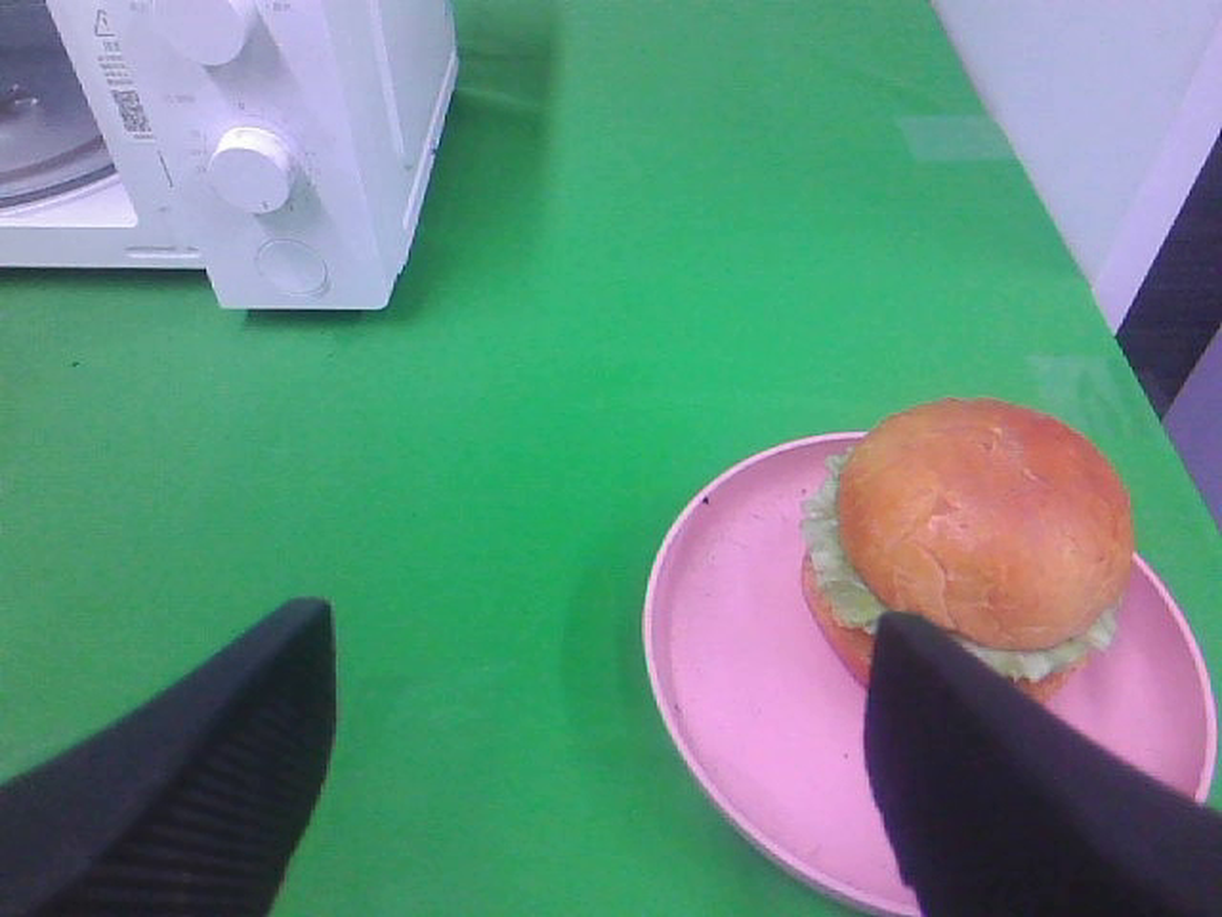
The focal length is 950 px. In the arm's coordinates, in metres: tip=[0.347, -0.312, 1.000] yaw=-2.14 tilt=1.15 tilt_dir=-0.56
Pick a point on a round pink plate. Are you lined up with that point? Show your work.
Round pink plate: pixel (737, 658)
Going straight down, the gripper lands: below the picture
Error right in the picture ≈ 0.056 m
Error up in the picture ≈ 0.142 m
Picture right, in the arm's axes = (cos(yaw), sin(yaw)) = (cos(-2.14), sin(-2.14)) = (-0.539, -0.842)
Picture up, in the arm's axes = (-sin(yaw), cos(yaw)) = (0.842, -0.539)
Move = error right × picture right + error up × picture up = 0.056 × (-0.539, -0.842) + 0.142 × (0.842, -0.539) = (0.089, -0.124) m
Target = tip + move = (0.347, -0.312) + (0.089, -0.124) = (0.436, -0.436) m
Length of the move = √(0.089² + (-0.124)²) = 0.153 m
Lined up (within 0.02 m)? 0.153 ≥ 0.02, so no
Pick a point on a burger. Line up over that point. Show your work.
Burger: pixel (970, 539)
Going straight down, the gripper lands: below the picture
Error right in the picture ≈ 0.123 m
Error up in the picture ≈ 0.133 m
Picture right, in the arm's axes = (cos(yaw), sin(yaw)) = (cos(-2.14), sin(-2.14)) = (-0.539, -0.842)
Picture up, in the arm's axes = (-sin(yaw), cos(yaw)) = (0.842, -0.539)
Move = error right × picture right + error up × picture up = 0.123 × (-0.539, -0.842) + 0.133 × (0.842, -0.539) = (0.046, -0.175) m
Target = tip + move = (0.347, -0.312) + (0.046, -0.175) = (0.393, -0.487) m
Length of the move = √(0.046² + (-0.175)²) = 0.181 m
Lined up to begin with (within 0.02 m)? 0.181 ≥ 0.02, so no
